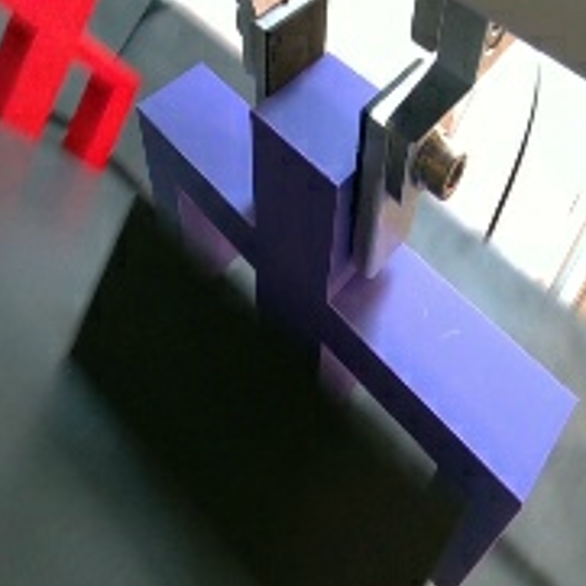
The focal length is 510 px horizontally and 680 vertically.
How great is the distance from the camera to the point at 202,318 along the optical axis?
151 millimetres

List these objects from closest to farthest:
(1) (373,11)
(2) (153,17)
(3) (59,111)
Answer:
(3) (59,111)
(2) (153,17)
(1) (373,11)

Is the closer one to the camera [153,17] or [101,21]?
[101,21]

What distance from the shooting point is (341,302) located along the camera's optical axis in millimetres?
142

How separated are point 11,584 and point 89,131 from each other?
35.9cm

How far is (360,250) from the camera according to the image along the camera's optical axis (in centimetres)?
13.0

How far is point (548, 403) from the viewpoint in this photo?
5.15 inches

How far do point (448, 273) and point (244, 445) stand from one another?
335 mm

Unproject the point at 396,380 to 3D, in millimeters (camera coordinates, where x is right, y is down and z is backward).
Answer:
(27, 17, -134)

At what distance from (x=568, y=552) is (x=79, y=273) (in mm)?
323

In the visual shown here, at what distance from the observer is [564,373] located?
0.399m

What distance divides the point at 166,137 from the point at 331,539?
11.2 centimetres

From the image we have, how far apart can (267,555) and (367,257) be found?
2.64 inches

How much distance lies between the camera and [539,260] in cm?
57.9

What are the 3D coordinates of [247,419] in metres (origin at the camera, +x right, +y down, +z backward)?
(-0.013, 0.027, -0.144)

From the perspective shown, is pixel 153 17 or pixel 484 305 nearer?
pixel 484 305

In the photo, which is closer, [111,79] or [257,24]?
[257,24]

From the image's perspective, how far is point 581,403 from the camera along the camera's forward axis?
38.6cm

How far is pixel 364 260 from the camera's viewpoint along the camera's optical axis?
0.429 feet

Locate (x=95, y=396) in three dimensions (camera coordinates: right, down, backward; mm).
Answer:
(-63, 25, -161)

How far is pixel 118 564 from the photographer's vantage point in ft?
0.373

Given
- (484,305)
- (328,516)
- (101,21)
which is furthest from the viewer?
(101,21)

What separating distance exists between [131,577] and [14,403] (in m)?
0.049
